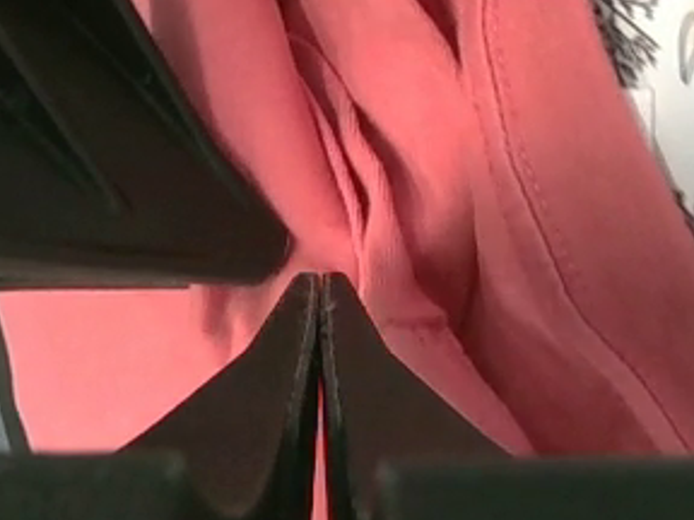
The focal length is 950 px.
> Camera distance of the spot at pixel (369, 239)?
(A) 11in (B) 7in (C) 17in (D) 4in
B
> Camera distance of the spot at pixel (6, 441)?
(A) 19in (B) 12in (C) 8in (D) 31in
A
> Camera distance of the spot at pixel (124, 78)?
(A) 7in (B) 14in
A
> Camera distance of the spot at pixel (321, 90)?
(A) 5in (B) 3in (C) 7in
C
